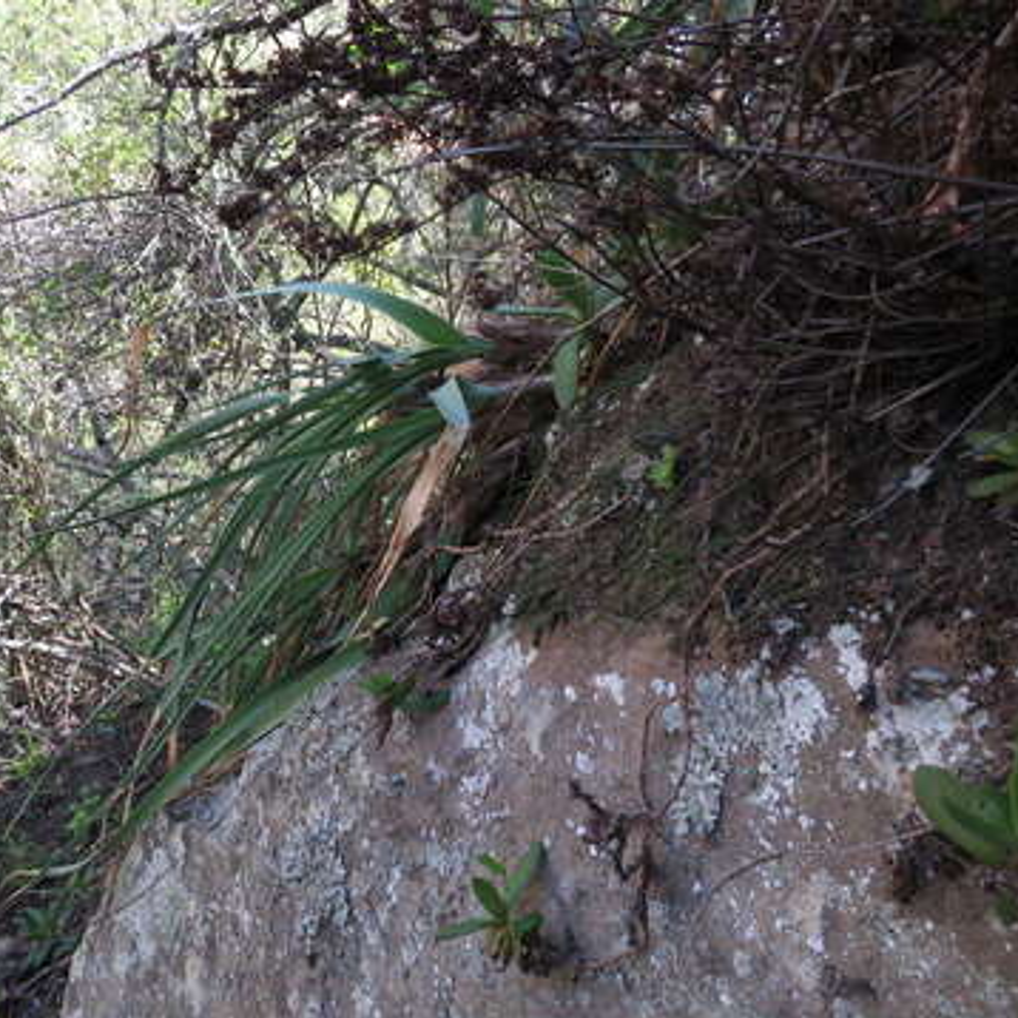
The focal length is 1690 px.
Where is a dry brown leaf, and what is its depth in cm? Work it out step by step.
Location: (419, 501)
Edge pixels: (368, 604), (459, 427)
Apparent span = √((459 − 368)² + (604 − 427)²) = 199 px
True span ≈ 15.1 cm
Distance = focal length × true span ÷ apparent span = 1690 × 15.1 ÷ 199 = 128.2 cm
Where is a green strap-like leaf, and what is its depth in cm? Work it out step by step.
Location: (243, 729)
Edge pixels: (123, 828), (359, 644)
Apparent span = √((359 − 123)² + (828 − 644)²) = 299 px
True span ≈ 23.4 cm
Distance = focal length × true span ÷ apparent span = 1690 × 23.4 ÷ 299 = 132.3 cm
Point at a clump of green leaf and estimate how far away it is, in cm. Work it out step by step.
Location: (288, 527)
Edge pixels: (129, 828), (402, 299)
Apparent span = √((402 − 129)² + (828 − 299)²) = 595 px
True span ≈ 48.0 cm
Distance = focal length × true span ÷ apparent span = 1690 × 48.0 ÷ 595 = 136.3 cm
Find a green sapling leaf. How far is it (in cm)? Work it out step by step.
Location: (965, 814)
Edge pixels: (917, 769), (1008, 854)
Apparent span = √((1008 − 917)² + (854 − 769)²) = 125 px
True span ≈ 6.3 cm
Distance = focal length × true span ÷ apparent span = 1690 × 6.3 ÷ 125 = 85.2 cm
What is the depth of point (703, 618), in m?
1.056
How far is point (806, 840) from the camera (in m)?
0.961
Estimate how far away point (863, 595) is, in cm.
99.4
